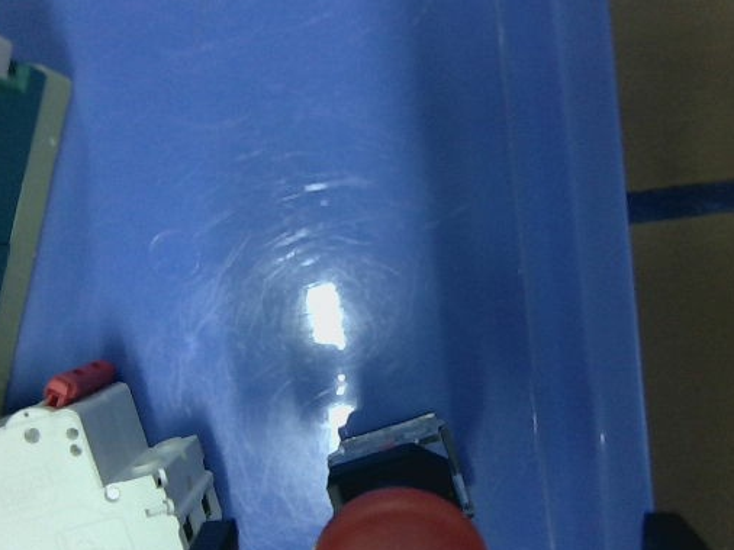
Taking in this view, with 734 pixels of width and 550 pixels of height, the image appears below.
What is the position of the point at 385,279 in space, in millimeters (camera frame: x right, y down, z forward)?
(6, 1, 210)

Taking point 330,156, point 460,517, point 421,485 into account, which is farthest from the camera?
point 330,156

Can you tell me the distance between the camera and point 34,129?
0.653ft

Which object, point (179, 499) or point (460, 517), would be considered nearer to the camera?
point (460, 517)

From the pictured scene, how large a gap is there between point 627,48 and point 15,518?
0.222 metres

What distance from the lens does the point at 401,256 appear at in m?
0.210

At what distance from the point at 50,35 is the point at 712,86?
20.4 cm

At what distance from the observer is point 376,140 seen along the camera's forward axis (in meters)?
0.208

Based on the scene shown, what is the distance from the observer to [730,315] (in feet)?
0.677

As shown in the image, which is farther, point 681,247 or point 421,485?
point 681,247

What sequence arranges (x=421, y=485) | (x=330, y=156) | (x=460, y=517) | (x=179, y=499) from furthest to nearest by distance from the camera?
(x=330, y=156), (x=179, y=499), (x=421, y=485), (x=460, y=517)

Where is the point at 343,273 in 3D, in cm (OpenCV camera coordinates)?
(-0.7, 0.0, 21.1)

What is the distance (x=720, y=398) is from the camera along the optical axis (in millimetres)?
208

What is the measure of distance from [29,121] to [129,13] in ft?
0.149

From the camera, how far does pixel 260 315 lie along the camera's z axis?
21.3 cm

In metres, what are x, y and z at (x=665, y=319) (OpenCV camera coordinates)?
(0.093, 0.014, 0.207)

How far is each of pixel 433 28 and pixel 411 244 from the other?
6.6 centimetres

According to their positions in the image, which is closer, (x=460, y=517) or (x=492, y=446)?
(x=460, y=517)

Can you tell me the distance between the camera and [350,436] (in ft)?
0.701

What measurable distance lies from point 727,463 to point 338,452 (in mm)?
123

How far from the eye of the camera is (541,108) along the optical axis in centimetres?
19.3

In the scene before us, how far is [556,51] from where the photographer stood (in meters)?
0.181

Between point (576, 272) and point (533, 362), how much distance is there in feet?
0.122
